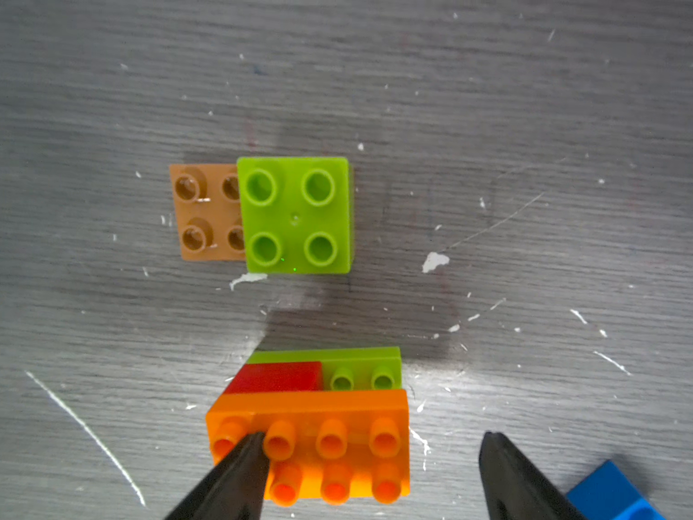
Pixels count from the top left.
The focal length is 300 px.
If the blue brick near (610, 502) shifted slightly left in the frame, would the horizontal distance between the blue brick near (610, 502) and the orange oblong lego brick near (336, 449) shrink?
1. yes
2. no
1
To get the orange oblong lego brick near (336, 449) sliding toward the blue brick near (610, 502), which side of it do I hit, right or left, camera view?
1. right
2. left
2
